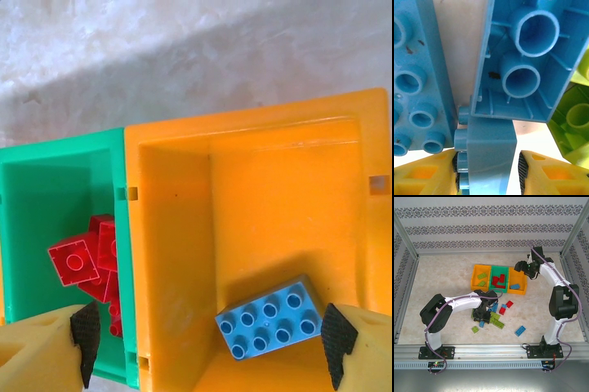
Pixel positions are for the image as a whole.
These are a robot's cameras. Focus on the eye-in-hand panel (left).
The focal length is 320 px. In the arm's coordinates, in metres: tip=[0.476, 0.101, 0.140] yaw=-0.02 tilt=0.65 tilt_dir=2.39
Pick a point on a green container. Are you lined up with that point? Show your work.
Green container: pixel (52, 196)
Going straight down, the gripper lands at: (305, 249)
Gap right in the picture ≈ -0.185 m
Gap up in the picture ≈ 0.032 m
Picture right, in the arm's axes = (cos(yaw), sin(yaw)) = (cos(-0.02), sin(-0.02)) = (1.000, -0.020)
Picture up, in the arm's axes = (-sin(yaw), cos(yaw)) = (0.020, 1.000)
Move = gap right · picture right + gap up · picture up = -0.185 · (1.000, -0.020) + 0.032 · (0.020, 1.000) = (-0.184, 0.036) m
Goal = tip + move = (0.476, 0.101) + (-0.184, 0.036) = (0.292, 0.137) m
Distance to move = √((-0.184)² + 0.036²) = 0.187 m
Lined up (within 0.02 m)? 0.187 ≥ 0.02, so no
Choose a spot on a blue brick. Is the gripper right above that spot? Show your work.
Blue brick: pixel (273, 318)
Going straight down, the gripper lands at: (305, 249)
Gap right in the picture ≈ -0.014 m
Gap up in the picture ≈ -0.040 m
Picture right, in the arm's axes = (cos(yaw), sin(yaw)) = (cos(-0.02), sin(-0.02)) = (1.000, -0.020)
Picture up, in the arm's axes = (-sin(yaw), cos(yaw)) = (0.020, 1.000)
Move = gap right · picture right + gap up · picture up = -0.014 · (1.000, -0.020) + (-0.040) · (0.020, 1.000) = (-0.015, -0.040) m
Goal = tip + move = (0.476, 0.101) + (-0.015, -0.040) = (0.461, 0.061) m
Distance to move = √((-0.015)² + (-0.040)²) = 0.043 m
Lined up (within 0.02 m)? 0.043 ≥ 0.02, so no
